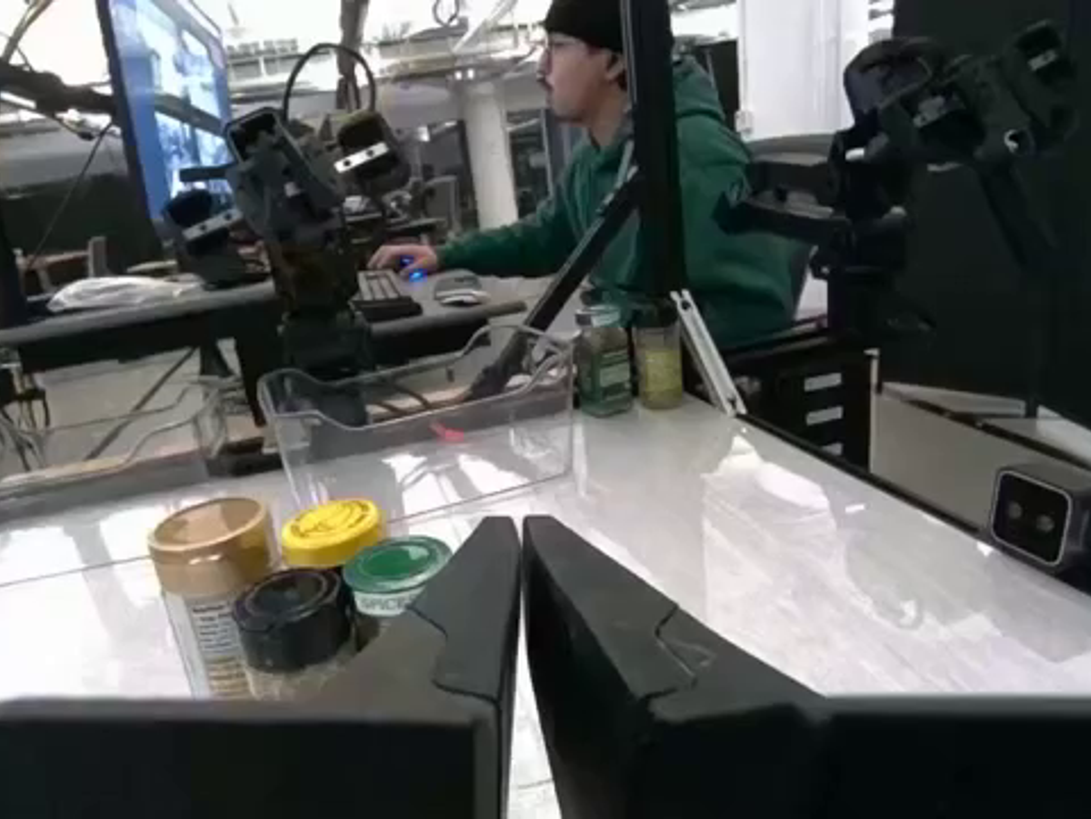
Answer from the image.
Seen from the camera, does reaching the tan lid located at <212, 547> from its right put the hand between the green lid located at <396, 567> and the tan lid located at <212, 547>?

yes

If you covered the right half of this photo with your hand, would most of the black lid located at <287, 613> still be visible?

yes

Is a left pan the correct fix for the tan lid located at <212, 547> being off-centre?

yes

